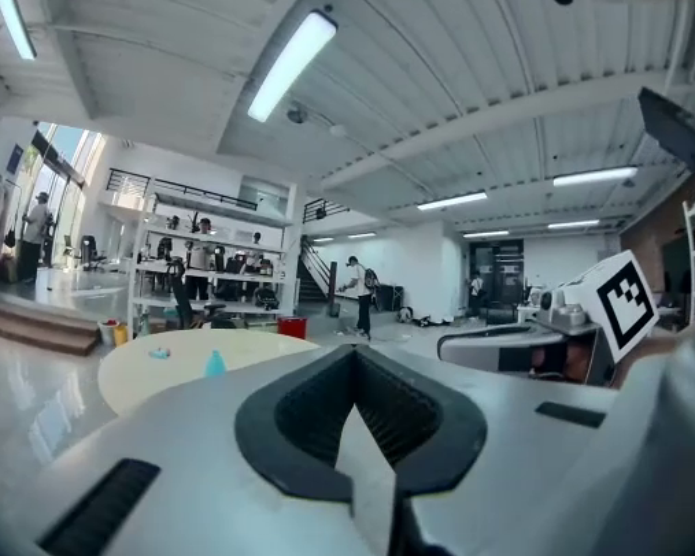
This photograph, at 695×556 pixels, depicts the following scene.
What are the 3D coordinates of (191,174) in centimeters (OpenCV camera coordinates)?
(-568.0, -353.3, 579.2)

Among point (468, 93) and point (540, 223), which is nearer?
point (468, 93)

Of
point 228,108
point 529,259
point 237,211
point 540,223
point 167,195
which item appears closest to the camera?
point 228,108

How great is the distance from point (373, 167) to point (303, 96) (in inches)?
52.98

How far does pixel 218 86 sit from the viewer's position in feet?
4.282

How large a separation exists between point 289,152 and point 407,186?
2.110 m

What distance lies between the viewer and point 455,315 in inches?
222.51

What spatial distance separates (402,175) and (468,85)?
1.871 meters

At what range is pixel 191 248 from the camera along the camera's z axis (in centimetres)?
269.3

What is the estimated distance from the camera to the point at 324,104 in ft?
5.421

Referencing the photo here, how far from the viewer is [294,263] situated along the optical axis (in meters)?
3.015

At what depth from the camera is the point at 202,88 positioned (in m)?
1.281

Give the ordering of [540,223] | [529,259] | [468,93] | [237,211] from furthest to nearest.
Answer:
[529,259], [540,223], [237,211], [468,93]

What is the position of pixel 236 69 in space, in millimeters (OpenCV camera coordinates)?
(-979, -1747, 1100)

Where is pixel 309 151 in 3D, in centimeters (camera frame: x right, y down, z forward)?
(-55.4, -178.0, 255.1)

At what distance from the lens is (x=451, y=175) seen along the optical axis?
2785mm

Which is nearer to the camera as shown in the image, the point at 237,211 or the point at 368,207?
the point at 237,211

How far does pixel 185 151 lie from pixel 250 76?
5.621ft

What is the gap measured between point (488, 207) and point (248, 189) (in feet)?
27.683

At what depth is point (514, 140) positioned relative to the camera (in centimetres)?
167.7

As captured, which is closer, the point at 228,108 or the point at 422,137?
the point at 228,108

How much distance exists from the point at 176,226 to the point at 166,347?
6.265 ft

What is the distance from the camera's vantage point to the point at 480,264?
18.329 ft
